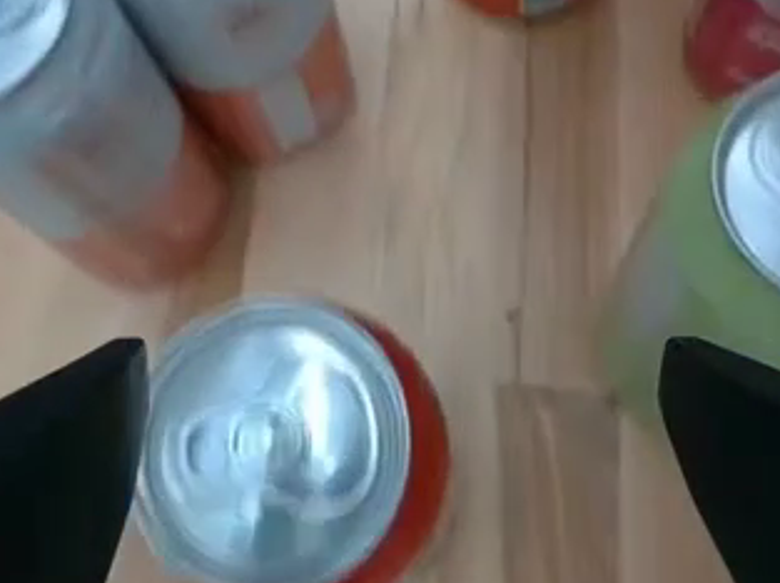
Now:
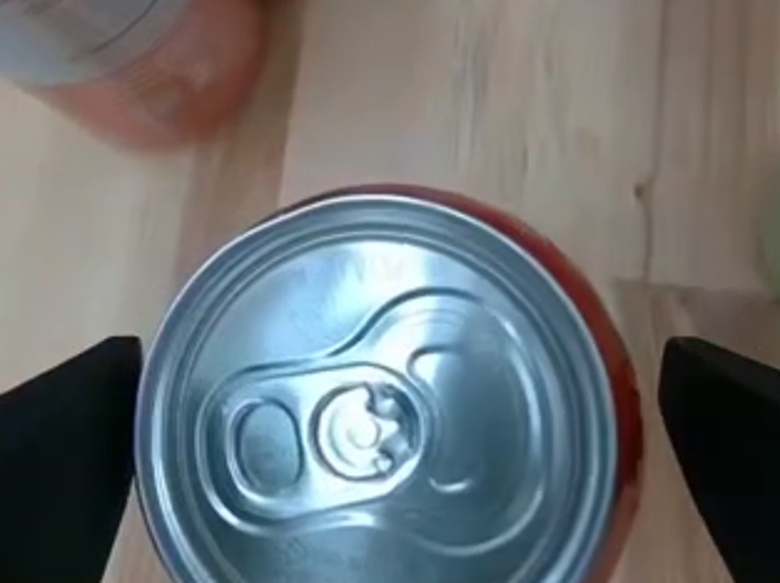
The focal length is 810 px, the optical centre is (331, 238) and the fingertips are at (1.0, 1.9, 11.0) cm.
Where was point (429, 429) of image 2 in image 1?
[302, 444]
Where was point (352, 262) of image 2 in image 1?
[261, 345]
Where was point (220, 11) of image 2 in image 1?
[194, 186]
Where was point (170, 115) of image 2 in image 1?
[153, 262]
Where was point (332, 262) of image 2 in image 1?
[249, 345]
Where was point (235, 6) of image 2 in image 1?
[206, 182]
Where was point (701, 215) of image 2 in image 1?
[555, 334]
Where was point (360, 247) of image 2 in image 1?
[266, 335]
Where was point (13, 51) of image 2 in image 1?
[46, 215]
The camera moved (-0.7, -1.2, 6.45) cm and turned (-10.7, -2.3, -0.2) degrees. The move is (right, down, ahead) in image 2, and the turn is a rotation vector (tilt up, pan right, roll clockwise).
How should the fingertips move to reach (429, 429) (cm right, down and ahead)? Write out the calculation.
Same point in image 1: (302, 444)
Lens distortion: small
Corrected for the turn = (302, 444) rotated by (10.7, 2.3, 0.2) degrees = (335, 288)
Disparity in y = 288 - 429 = -141 px
Pixels from centre = 288 - 238 = 50 px
Depth = (focal length * move down - pixels from centre * move ahead) / disparity = (810 * (-1.2) - 50 * 6.45) / (-141) = (-972 - 322.5) / (-141) = -1294.5 / (-141) = 9.2 cm
Right of the camera = (x - centre x) * depth / focal length = (429 - 331) * 9.2 / 810 = 1.1 cm
Down from the camera = (y - centre y) * depth / focal length = (429 - 238) * 9.2 / 810 = 2.2 cm
From the fingertips = (right, down, depth) - fingertips = (1.1, 2.2, 9.2) - (1.0, 1.9, 11.0) = (0.1, 0.3, -1.8) cm
Is that point where the fingertips would close? yes
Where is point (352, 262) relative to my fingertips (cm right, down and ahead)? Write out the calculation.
Same point in image 1: (261, 345)
Lens distortion: small
Corrected for the turn = (261, 345) rotated by (10.7, 2.3, 0.2) degrees = (294, 193)
Disparity in y = 193 - 262 = -69 px
Pixels from centre = 193 - 238 = -45 px
Depth = (focal length * move down - pixels from centre * move ahead) / disparity = (810 * (-1.2) - (-45) * 6.45) / (-69) = (-972 - (-290.25)) / (-69) = -681.75 / (-69) = 9.9 cm
Right of the camera = (x - centre x) * depth / focal length = (352 - 331) * 9.9 / 810 = 0.3 cm
Down from the camera = (y - centre y) * depth / focal length = (262 - 238) * 9.9 / 810 = 0.3 cm
From the fingertips = (right, down, depth) - fingertips = (0.3, 0.3, 9.9) - (1.0, 1.9, 11.0) = (-0.7, -1.6, -1.1) cm
Is that point where the fingertips would close? no
